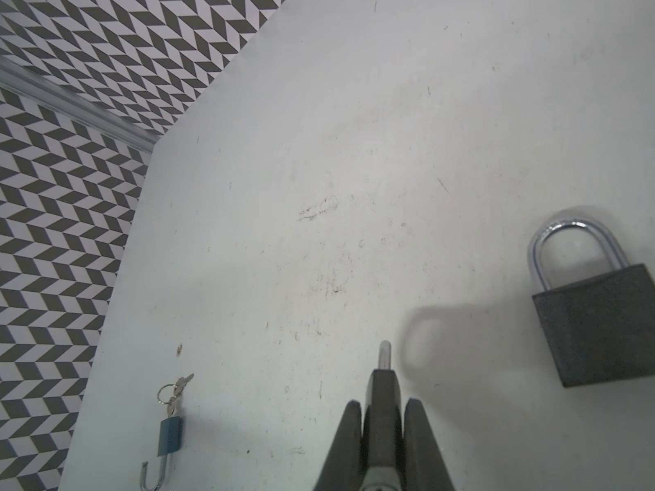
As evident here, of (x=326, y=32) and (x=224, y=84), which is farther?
(x=224, y=84)

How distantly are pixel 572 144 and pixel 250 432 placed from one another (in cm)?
23.4

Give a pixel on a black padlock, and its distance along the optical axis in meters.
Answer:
[608, 323], 0.065 meters

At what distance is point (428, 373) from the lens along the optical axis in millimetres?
110

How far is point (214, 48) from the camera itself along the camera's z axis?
47.0cm

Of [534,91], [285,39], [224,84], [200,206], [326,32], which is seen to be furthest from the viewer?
[224,84]

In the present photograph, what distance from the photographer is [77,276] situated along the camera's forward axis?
59.8 cm

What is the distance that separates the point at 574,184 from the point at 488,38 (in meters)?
0.094

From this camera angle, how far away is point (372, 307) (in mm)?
142

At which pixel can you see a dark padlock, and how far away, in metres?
(382, 408), 0.082 metres

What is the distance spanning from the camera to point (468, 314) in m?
0.104

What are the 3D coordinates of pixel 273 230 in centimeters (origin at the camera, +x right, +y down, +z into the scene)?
(-4.1, -1.0, 23.9)

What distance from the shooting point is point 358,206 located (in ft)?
0.562

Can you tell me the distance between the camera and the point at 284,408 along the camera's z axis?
171 mm

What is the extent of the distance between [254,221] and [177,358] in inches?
6.33

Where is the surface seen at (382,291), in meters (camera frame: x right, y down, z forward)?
(0.030, 0.023, 0.140)

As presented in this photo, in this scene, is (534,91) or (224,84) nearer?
(534,91)

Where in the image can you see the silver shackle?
(384, 355)

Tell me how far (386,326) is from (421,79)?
0.458ft

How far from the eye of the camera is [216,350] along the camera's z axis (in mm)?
254
